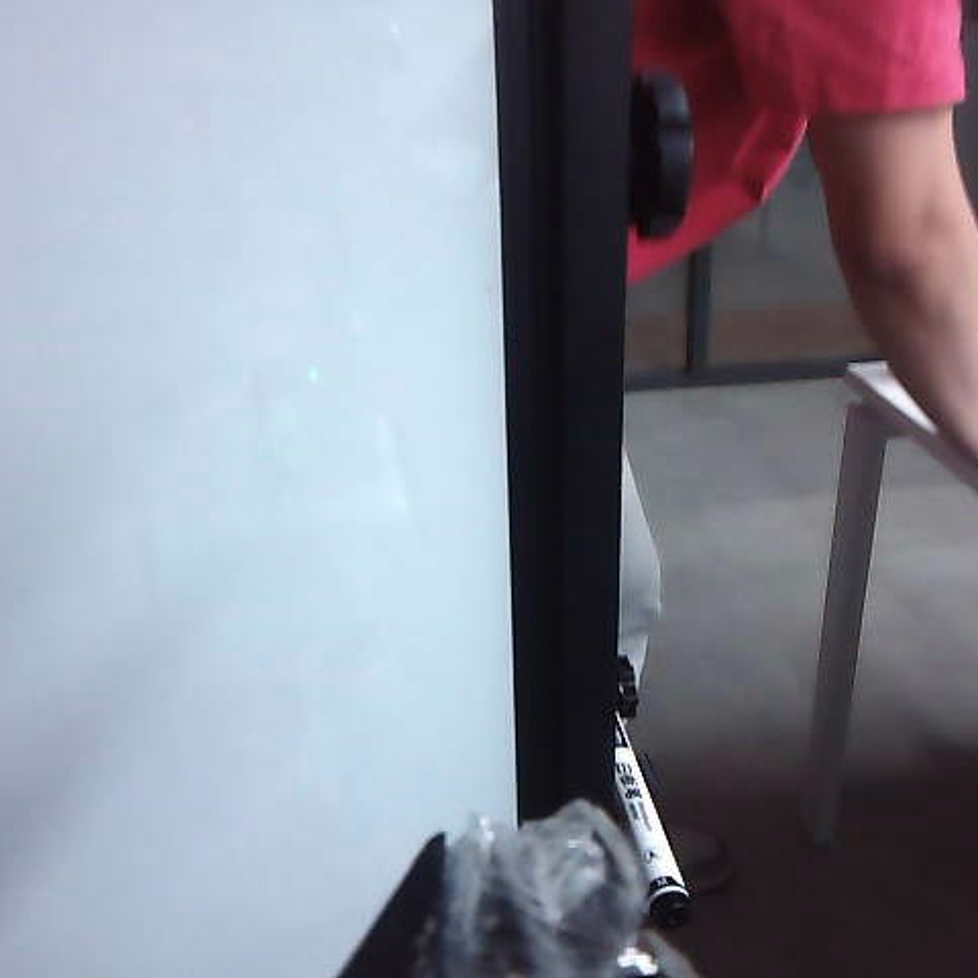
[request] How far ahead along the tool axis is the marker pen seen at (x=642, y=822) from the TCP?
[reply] 17.6 cm
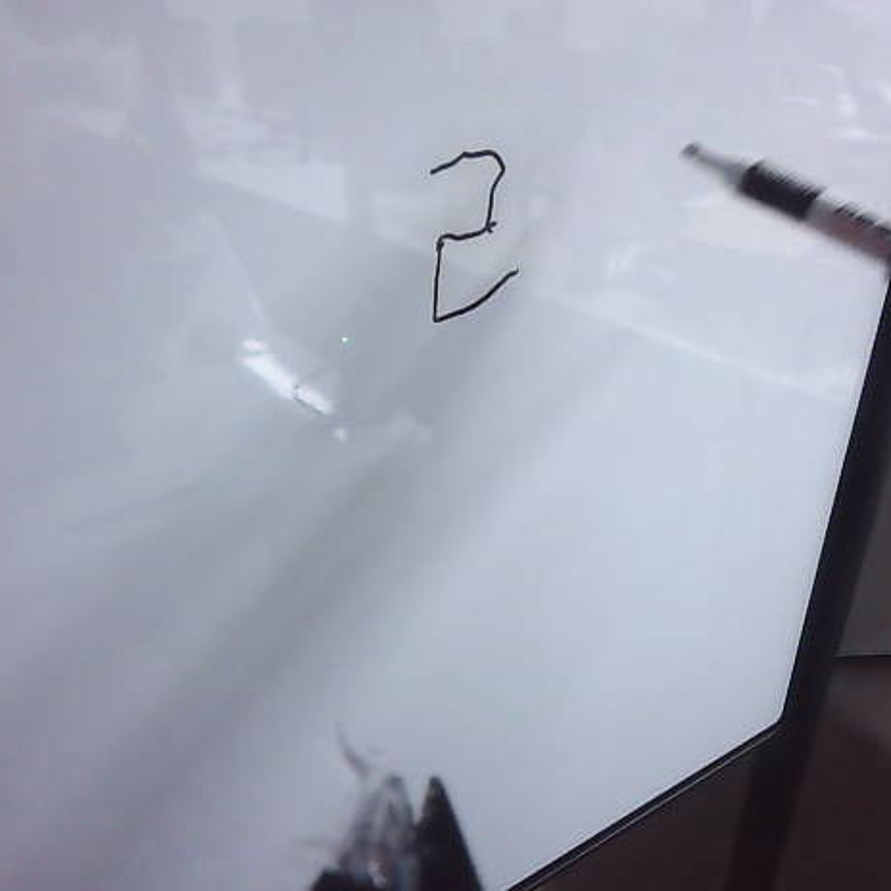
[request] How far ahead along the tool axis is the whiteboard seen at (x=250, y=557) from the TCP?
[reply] 22.0 cm
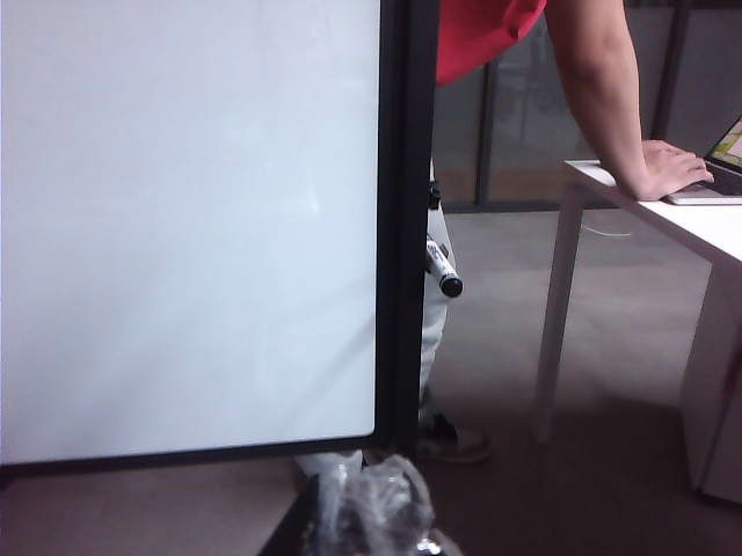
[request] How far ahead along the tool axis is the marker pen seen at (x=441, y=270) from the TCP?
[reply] 26.6 cm
